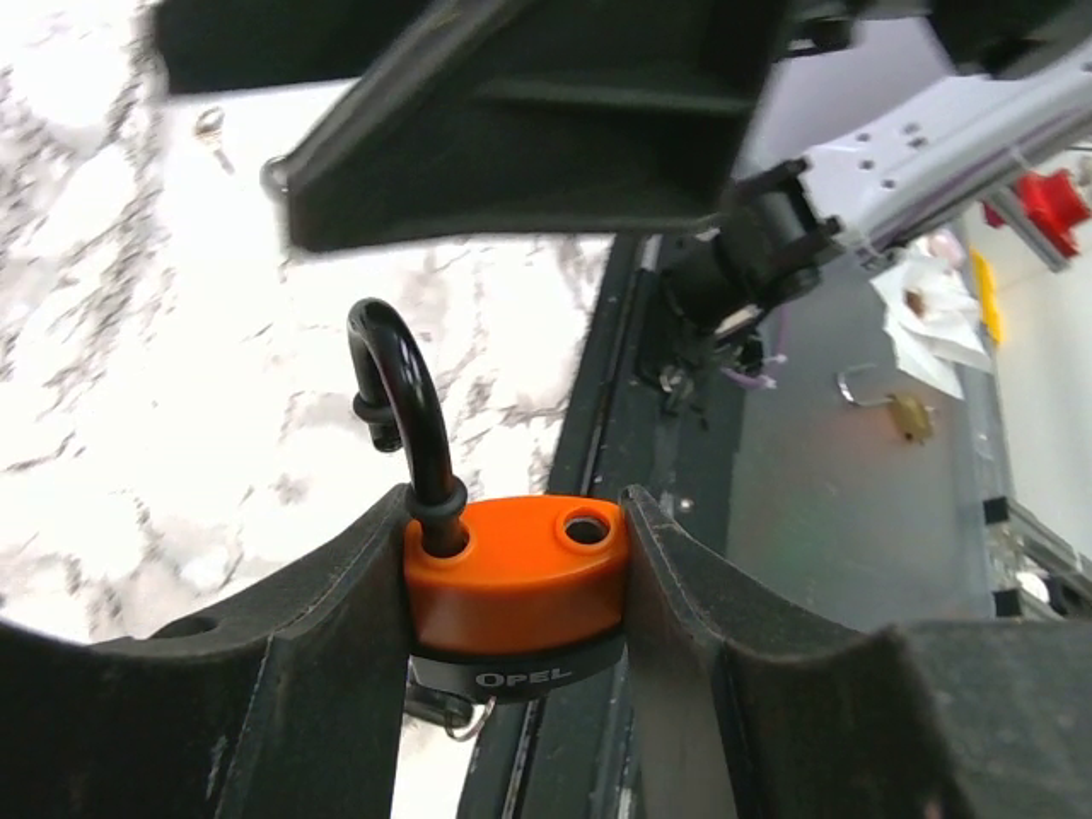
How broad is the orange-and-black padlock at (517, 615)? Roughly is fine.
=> 4 centimetres
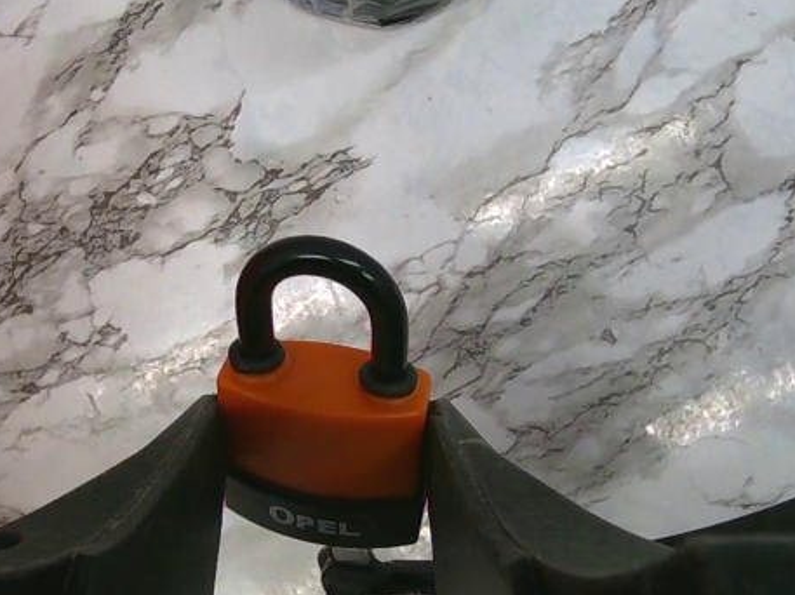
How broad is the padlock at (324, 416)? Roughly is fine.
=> 4 centimetres
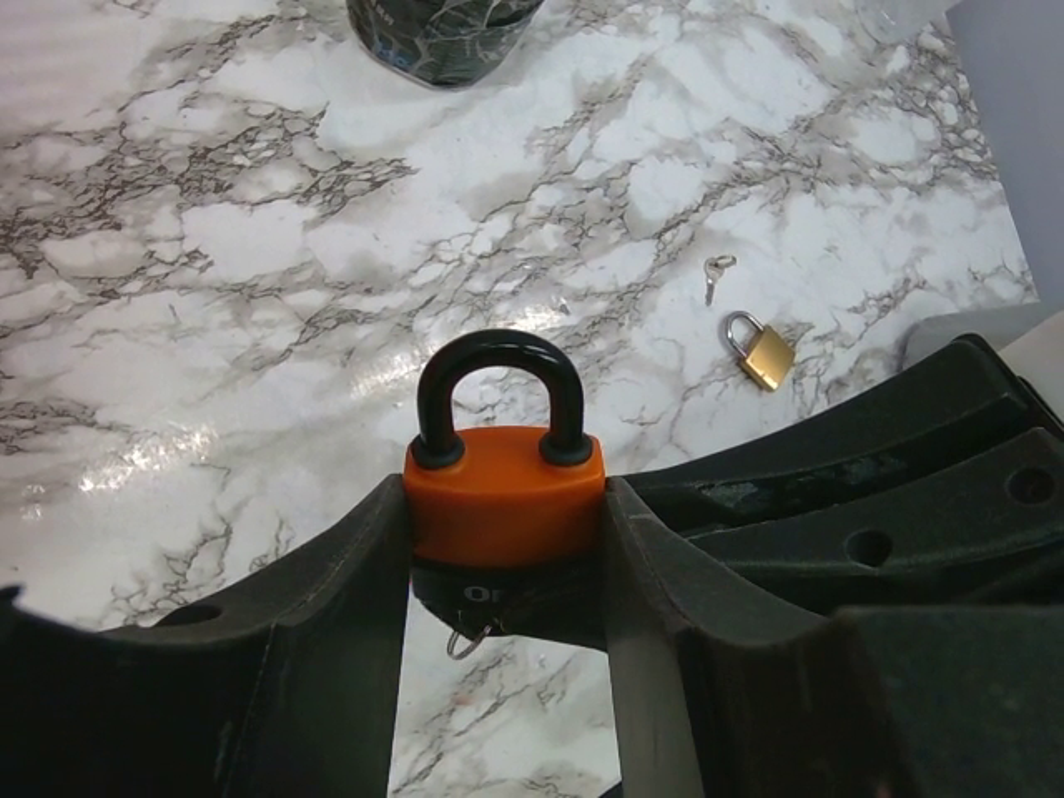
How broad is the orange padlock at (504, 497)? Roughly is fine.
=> 4 centimetres
